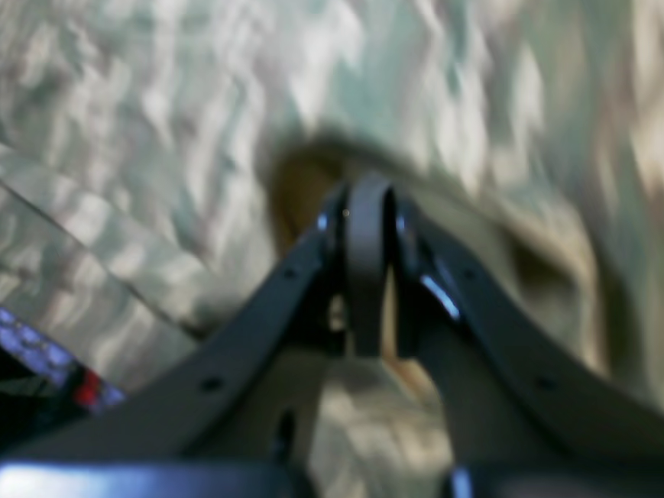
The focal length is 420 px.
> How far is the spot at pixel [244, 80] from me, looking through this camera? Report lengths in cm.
27.2 centimeters
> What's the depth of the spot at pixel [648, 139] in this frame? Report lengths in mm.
155 millimeters
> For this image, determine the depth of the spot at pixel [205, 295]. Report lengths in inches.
9.9 inches
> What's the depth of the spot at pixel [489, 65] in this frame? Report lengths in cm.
19.1 centimeters
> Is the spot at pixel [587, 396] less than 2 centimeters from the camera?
nope
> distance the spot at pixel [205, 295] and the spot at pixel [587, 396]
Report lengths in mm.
226 millimeters
